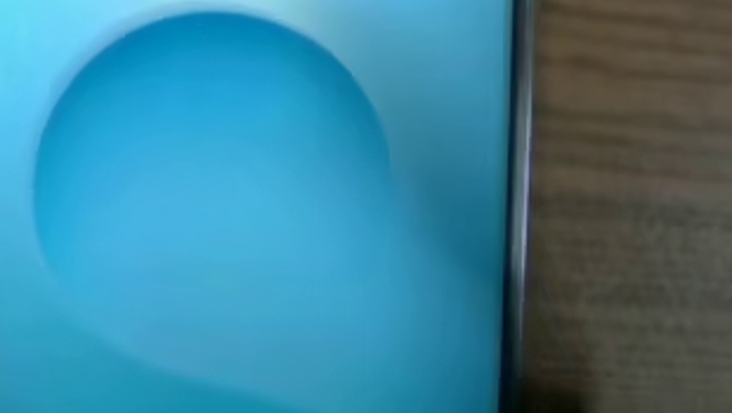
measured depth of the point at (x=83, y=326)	8.9 cm.
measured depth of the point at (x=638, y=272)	10.5 cm.
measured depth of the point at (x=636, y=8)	9.9 cm.
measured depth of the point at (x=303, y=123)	9.0 cm.
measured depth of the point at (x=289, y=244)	9.2 cm.
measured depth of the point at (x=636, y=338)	10.6 cm.
